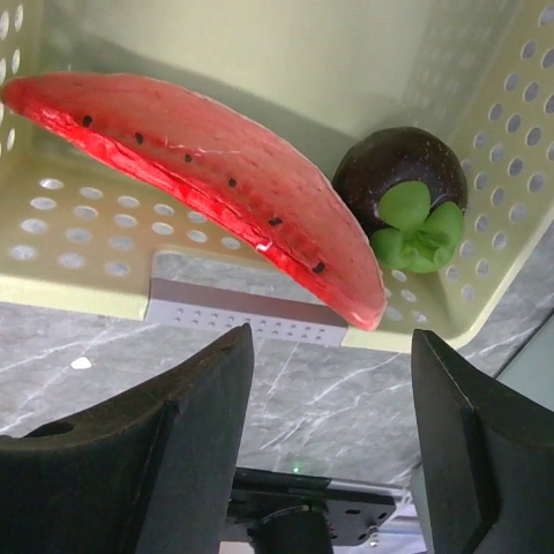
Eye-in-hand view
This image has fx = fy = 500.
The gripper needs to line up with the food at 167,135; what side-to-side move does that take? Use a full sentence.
The left/right displacement of the food at 167,135 relative to the tool tip is 63 millimetres to the left.
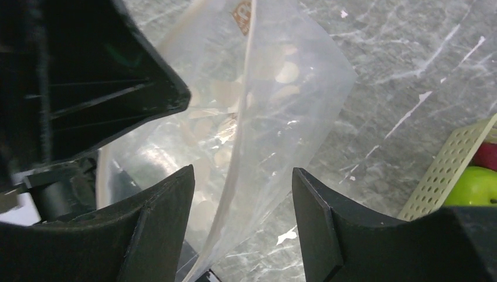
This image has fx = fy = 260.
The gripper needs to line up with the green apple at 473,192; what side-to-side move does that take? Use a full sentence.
The left/right displacement of the green apple at 473,192 relative to the tool tip is 269 millimetres to the right.
